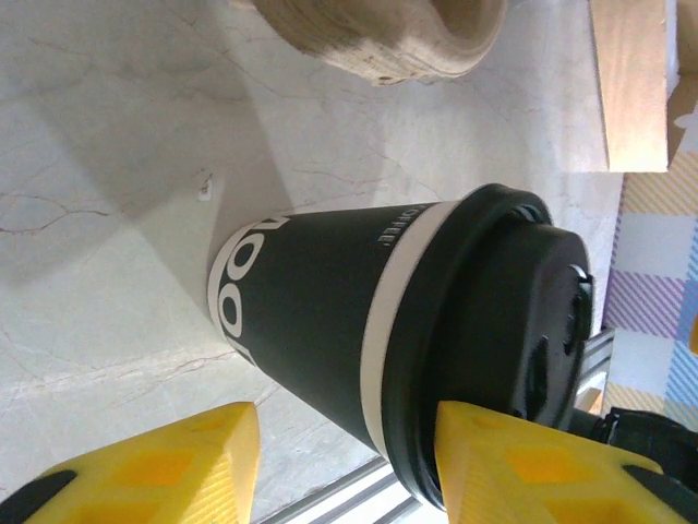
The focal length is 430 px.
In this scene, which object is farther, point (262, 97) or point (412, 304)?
point (262, 97)

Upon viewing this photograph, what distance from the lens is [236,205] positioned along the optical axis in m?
0.18

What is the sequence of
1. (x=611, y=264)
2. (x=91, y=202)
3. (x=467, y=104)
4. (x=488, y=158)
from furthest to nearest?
(x=611, y=264) → (x=488, y=158) → (x=467, y=104) → (x=91, y=202)

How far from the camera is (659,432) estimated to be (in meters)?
0.34

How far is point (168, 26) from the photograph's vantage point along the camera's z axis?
0.15 meters

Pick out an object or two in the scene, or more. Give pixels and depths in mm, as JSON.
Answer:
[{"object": "takeout coffee", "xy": [316, 317], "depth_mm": 117}]

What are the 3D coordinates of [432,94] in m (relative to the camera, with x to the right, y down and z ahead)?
(0.054, -0.103, 0.259)

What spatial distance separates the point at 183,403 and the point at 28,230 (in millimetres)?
87

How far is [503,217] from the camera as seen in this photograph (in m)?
0.11

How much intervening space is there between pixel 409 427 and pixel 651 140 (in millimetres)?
512

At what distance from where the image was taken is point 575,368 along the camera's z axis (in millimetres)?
125

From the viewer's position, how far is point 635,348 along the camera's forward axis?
0.64 metres

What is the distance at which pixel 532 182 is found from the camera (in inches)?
14.71

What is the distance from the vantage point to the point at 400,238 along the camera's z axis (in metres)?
0.11

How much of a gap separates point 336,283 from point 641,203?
0.68 m

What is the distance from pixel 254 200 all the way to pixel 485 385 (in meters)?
0.13

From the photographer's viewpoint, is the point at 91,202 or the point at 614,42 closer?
the point at 91,202

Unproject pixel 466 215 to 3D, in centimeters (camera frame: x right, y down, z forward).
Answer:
(2.9, -1.1, 10.1)
